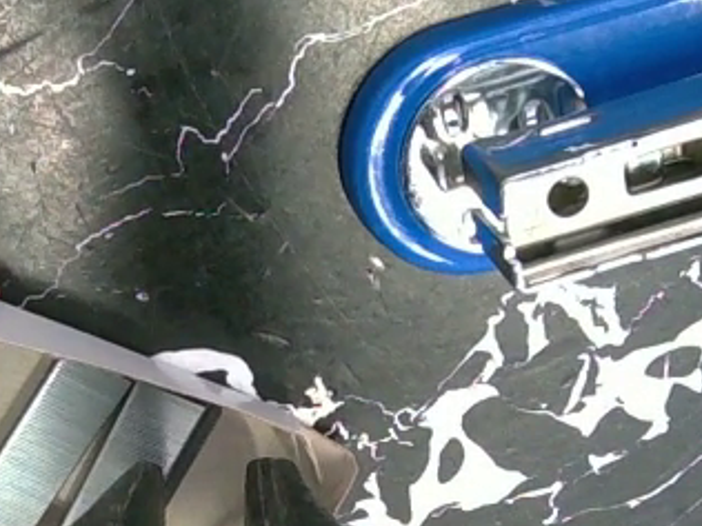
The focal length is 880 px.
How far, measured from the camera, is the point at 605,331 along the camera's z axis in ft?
0.511

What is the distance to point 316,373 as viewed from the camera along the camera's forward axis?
15.2 centimetres

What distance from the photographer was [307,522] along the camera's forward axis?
0.106 metres

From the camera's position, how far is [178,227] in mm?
139

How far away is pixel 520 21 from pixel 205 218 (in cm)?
5.4

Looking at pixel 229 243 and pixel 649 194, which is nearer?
pixel 649 194

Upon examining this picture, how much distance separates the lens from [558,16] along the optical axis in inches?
5.04

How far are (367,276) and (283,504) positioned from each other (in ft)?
0.149

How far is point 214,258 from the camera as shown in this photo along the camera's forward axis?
0.141 m

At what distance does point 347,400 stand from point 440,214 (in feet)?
0.132

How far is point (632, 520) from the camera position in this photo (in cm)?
17.4

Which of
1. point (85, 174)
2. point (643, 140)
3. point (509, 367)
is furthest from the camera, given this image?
point (509, 367)

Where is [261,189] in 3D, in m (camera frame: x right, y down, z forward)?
(-0.014, -0.011, 0.138)

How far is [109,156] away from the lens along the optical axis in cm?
13.3

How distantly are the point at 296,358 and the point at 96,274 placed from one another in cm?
3.7

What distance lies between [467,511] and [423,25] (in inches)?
3.54

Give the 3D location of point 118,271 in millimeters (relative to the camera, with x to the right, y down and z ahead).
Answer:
(-38, 1, 140)

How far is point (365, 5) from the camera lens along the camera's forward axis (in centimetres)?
13.0

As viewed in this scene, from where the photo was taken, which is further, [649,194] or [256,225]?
[256,225]

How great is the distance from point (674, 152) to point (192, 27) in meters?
0.067

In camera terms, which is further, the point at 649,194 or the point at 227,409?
the point at 227,409

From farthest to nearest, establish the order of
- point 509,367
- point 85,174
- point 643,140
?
point 509,367 → point 85,174 → point 643,140

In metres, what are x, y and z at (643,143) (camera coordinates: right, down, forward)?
(0.034, -0.014, 0.111)
